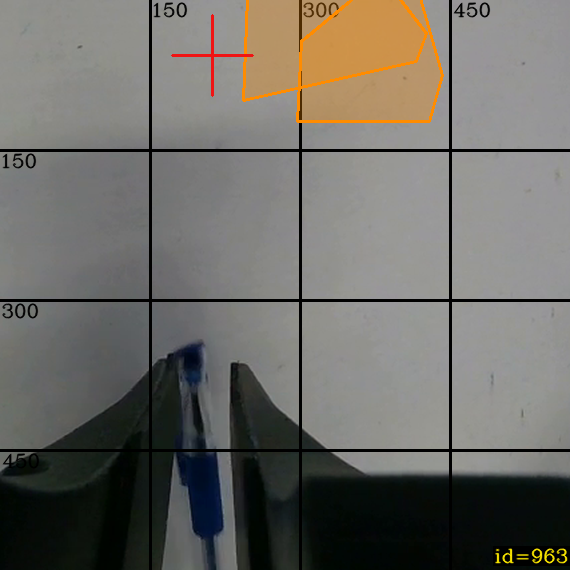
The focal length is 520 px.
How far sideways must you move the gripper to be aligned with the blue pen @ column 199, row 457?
Left: 0.3 cm
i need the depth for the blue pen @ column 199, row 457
17.9 cm
